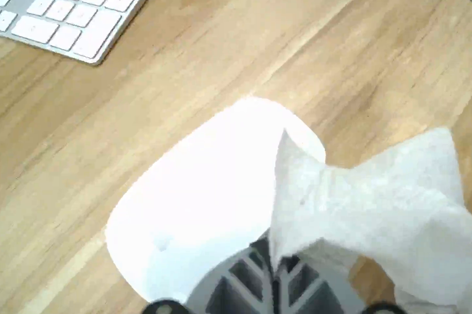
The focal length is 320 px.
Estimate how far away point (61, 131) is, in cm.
16.4
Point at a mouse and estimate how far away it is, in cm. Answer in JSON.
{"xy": [203, 198], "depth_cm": 14.4}
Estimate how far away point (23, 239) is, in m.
0.14
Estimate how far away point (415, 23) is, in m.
0.20
